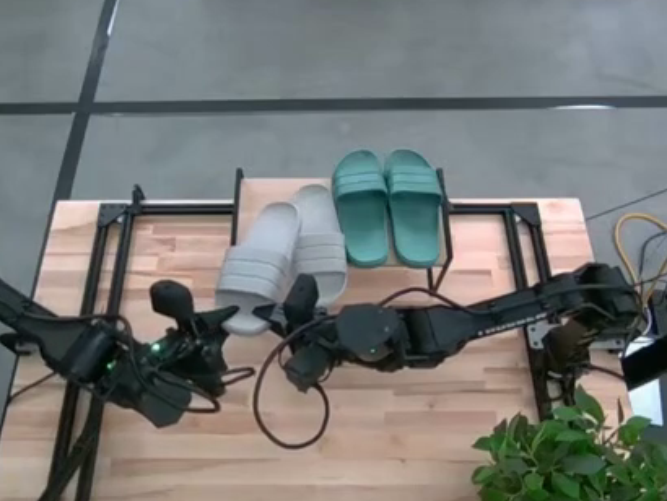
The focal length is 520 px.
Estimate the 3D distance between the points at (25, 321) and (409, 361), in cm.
47.8
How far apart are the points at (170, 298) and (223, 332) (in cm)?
11.4
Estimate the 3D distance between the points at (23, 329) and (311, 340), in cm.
35.7
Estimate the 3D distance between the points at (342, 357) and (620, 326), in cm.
36.6
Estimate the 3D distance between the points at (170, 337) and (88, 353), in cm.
11.0
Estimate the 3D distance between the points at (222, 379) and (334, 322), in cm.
18.4
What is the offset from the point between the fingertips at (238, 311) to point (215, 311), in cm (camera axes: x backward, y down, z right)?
1.8, -0.1, -3.1
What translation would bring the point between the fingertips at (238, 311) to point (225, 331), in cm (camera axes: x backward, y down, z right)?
2.3, 2.7, -1.6
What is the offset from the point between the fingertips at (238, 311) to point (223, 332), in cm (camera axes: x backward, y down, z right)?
2.5, 2.9, -1.8
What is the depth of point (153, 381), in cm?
59.4
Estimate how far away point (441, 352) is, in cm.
66.8
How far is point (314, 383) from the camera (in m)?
0.72
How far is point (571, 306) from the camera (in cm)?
63.2
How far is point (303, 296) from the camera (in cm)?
65.3
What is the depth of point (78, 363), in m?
0.61
